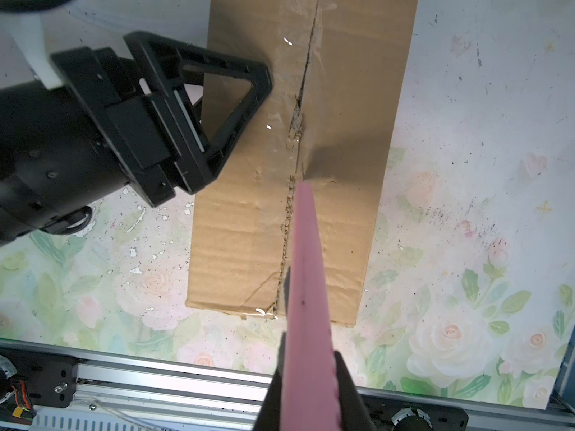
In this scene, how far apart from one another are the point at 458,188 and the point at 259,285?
1.060 ft

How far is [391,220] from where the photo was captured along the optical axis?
342 millimetres

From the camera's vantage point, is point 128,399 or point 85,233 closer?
point 85,233

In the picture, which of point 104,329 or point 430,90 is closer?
point 430,90

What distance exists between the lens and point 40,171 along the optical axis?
11.8cm

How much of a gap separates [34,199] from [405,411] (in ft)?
1.588

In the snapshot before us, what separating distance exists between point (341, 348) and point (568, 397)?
44.6 centimetres

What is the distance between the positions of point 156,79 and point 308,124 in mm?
89

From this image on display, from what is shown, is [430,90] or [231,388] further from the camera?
[231,388]

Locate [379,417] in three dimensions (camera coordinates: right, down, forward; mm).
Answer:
(151, 307, 370)

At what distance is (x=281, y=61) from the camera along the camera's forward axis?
0.163 metres

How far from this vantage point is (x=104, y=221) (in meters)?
0.348

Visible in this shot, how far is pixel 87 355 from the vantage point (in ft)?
1.209

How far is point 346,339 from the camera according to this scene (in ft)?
1.184

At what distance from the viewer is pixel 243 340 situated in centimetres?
36.4

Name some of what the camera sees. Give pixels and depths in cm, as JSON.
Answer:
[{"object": "pink knife", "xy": [306, 280], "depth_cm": 8.0}]

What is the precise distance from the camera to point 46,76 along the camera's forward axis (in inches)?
4.61

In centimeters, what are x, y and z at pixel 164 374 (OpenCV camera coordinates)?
(-18.1, 22.3, 37.1)
